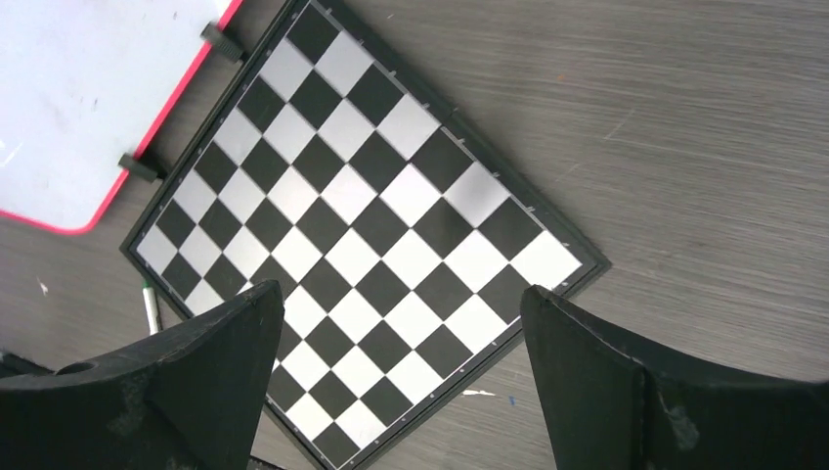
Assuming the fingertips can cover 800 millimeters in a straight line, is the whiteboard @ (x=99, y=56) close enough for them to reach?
Yes.
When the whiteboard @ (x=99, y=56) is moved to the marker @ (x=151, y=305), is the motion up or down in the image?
Down.
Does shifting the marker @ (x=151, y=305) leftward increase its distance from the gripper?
Yes.
